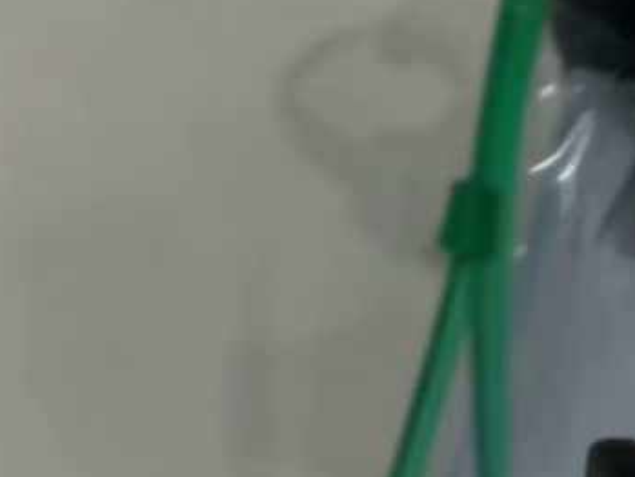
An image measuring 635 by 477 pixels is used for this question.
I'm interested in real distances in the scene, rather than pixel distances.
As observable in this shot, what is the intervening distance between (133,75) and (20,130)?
3.6 centimetres

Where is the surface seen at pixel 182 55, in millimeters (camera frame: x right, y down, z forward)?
(-40, -54, 336)

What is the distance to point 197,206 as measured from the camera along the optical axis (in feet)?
1.014

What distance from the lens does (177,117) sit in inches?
12.81

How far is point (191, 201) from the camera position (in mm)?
311

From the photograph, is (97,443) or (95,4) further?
(95,4)

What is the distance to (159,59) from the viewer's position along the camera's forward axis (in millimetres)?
337

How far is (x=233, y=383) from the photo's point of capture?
0.926ft

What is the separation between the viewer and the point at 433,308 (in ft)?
0.915

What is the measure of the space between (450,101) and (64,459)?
13.9 centimetres

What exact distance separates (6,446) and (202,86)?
11.5cm

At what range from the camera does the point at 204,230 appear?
1.001 ft

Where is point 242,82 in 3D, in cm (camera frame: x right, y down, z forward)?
(-2.2, -4.5, 32.6)

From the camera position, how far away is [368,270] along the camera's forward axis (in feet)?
0.947

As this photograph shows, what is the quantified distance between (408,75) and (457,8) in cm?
2.6

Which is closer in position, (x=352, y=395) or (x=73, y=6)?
(x=352, y=395)

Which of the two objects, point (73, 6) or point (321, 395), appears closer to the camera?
point (321, 395)
